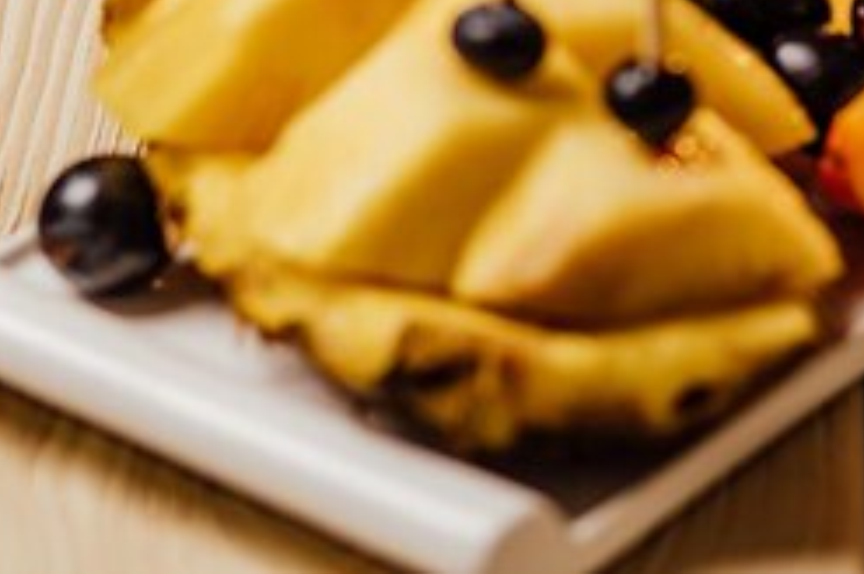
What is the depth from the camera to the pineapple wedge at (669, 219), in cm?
78.0
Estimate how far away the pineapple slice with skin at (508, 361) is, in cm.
77.4
